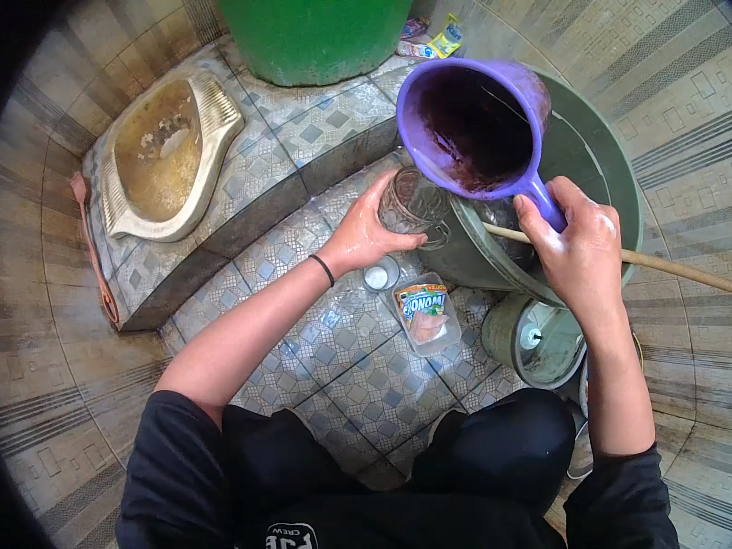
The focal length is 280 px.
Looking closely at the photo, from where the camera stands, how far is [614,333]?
0.159m

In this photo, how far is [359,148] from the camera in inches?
22.86

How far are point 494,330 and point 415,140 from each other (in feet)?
1.628

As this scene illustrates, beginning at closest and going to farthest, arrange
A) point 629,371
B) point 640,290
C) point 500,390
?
point 629,371 → point 640,290 → point 500,390

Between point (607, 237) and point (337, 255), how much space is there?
10.69 inches

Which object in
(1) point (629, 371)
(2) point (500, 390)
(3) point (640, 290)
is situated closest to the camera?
(1) point (629, 371)

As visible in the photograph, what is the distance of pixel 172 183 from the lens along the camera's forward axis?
0.538 metres

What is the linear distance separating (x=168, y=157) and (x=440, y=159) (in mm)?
699

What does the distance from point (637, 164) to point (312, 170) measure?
658 mm

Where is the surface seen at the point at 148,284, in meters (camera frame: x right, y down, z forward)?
(-0.475, 0.016, 0.475)

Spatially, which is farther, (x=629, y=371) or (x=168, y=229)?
(x=168, y=229)

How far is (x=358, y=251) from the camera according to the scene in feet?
1.068

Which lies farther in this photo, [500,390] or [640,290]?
[500,390]

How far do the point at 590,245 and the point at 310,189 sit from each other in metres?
0.586

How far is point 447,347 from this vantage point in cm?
66.6

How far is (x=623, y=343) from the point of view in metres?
0.157

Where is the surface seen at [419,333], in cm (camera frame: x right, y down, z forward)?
(12.4, 13.8, 64.0)

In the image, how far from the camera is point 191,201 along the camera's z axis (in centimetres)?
45.0

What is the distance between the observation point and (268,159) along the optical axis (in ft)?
1.672

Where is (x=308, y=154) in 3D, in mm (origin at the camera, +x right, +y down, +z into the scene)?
(-117, -236, 512)

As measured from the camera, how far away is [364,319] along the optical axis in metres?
0.670

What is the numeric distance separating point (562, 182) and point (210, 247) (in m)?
0.606
